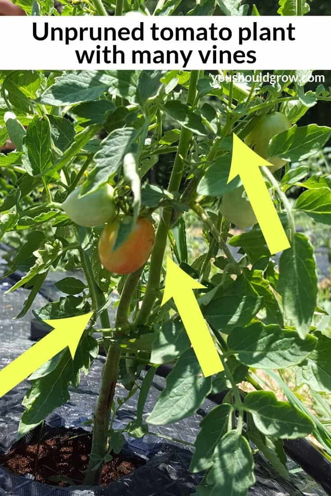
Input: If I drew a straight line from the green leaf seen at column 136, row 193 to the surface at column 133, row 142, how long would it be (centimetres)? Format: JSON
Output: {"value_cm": 5.8}
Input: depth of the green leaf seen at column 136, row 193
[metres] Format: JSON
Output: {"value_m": 0.667}
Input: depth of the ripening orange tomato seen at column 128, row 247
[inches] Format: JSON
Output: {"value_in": 30.5}
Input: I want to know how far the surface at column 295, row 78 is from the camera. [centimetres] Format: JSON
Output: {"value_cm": 78.2}
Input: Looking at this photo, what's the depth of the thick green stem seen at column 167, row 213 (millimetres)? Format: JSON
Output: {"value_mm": 869}
